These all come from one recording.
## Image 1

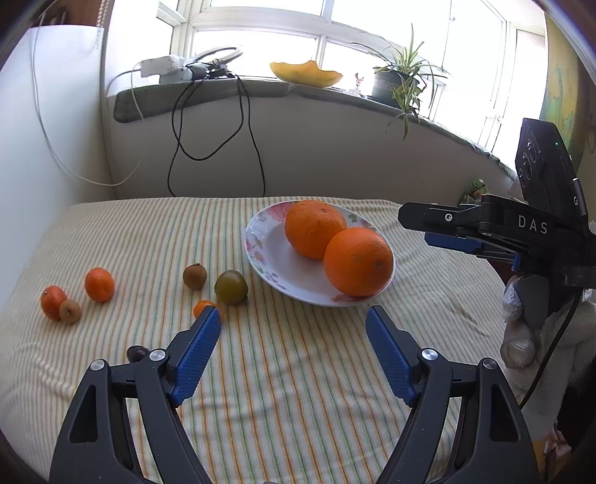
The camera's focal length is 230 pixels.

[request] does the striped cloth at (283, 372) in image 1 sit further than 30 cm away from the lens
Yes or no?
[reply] No.
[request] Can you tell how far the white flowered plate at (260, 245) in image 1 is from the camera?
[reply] From the look of it, the white flowered plate at (260, 245) in image 1 is 25.4 cm from the camera.
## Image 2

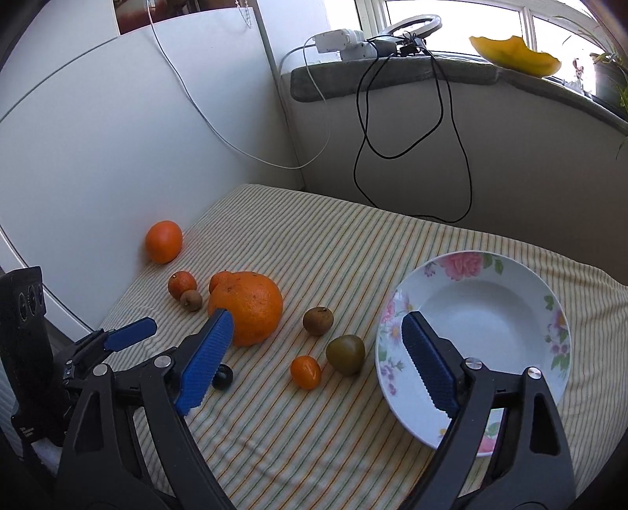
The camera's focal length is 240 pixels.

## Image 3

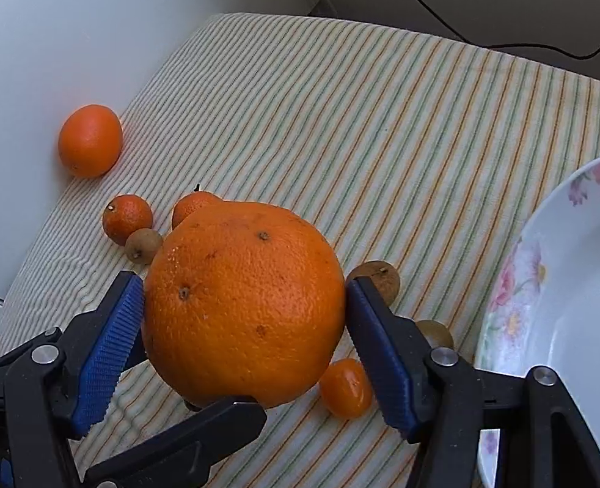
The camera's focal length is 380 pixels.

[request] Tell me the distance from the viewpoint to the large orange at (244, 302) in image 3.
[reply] The large orange at (244, 302) in image 3 sits 9.9 cm from the camera.
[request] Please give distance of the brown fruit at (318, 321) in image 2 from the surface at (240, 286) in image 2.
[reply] The surface at (240, 286) in image 2 lies at a distance from the brown fruit at (318, 321) in image 2 of about 7.3 cm.
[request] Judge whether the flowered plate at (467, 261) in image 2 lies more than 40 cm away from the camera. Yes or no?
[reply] No.
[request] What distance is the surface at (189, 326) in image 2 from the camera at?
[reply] From the look of it, the surface at (189, 326) in image 2 is 24.2 cm from the camera.
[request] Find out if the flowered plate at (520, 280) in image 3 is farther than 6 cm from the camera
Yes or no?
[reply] Yes.
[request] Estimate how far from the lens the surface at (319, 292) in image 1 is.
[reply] From where the picture was taken, the surface at (319, 292) in image 1 is about 22.4 cm away.
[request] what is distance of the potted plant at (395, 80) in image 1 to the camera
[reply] The estimated depth of the potted plant at (395, 80) in image 1 from the camera is 40.6 cm.
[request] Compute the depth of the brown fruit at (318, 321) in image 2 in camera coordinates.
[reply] The brown fruit at (318, 321) in image 2 sits 19.9 cm from the camera.
